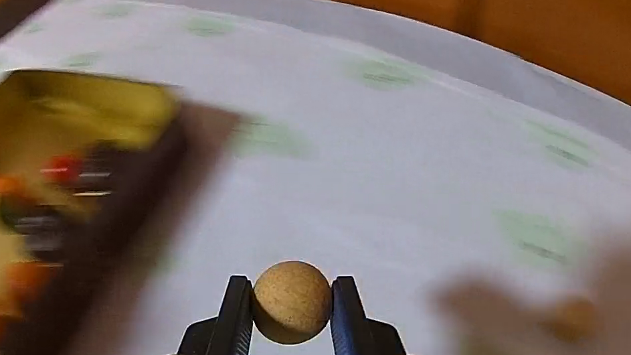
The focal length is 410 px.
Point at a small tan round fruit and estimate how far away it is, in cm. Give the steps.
Position in the image: (292, 310)
Opposite edges: (292, 260), (292, 345)
Apparent size = 345 - 260 = 85 px
Real size ≈ 2.4 cm
Distance from the camera = focal length * real size / apparent size = 410 * 2.4 / 85 = 11.6 cm
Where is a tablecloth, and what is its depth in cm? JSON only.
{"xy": [433, 179], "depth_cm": 27.4}
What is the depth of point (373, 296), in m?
0.23
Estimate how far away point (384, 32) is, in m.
0.39
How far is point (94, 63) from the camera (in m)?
0.44
